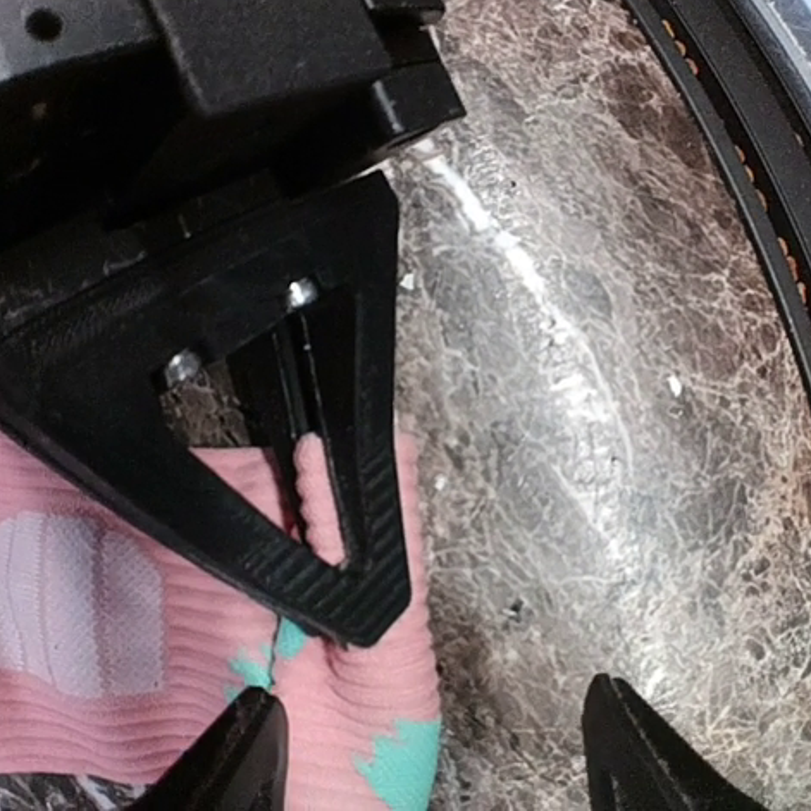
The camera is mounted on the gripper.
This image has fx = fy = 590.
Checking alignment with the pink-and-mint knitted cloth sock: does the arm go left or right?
Left.
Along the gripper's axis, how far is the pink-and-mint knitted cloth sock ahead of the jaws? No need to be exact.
12 mm.
